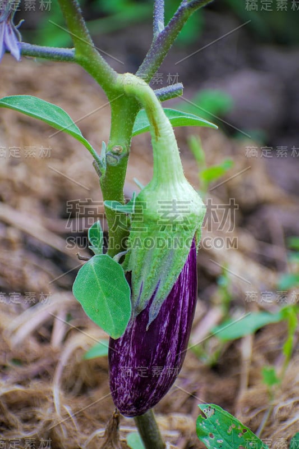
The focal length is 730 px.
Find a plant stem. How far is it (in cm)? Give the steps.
Position in the image: (47, 52)
Opposite edges: (21, 48), (74, 56)
Size in pixels = √((74 − 21)² + (56 − 48)²) = 54 px
Real size ≈ 2.7 cm
Distance from the camera = focal length × real size / size in pixels = 730 × 2.7 / 54 = 36.5 cm
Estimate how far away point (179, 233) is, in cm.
38.5
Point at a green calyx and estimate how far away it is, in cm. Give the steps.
Position in the image: (159, 211)
Opposite edges: (142, 80), (149, 324)
Size in pixels = √((149 − 142)² + (324 − 80)²) = 244 px
Real size ≈ 12.9 cm
Distance from the camera = focal length × real size / size in pixels = 730 × 12.9 / 244 = 38.6 cm
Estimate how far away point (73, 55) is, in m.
0.371
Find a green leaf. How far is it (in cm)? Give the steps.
Position in the image: (104, 293)
Opposite edges: (92, 257), (118, 337)
Size in pixels = √((118 − 92)² + (337 − 257)²) = 84 px
Real size ≈ 4.4 cm
Distance from the camera = focal length × real size / size in pixels = 730 × 4.4 / 84 = 38.2 cm
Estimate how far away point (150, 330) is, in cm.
40.4
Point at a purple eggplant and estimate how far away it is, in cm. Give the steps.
Position in the image: (153, 347)
Opposite edges: (122, 412), (194, 239)
Size in pixels = √((194 − 122)² + (412 − 239)²) = 187 px
Real size ≈ 10.6 cm
Distance from the camera = focal length × real size / size in pixels = 730 × 10.6 / 187 = 41.4 cm
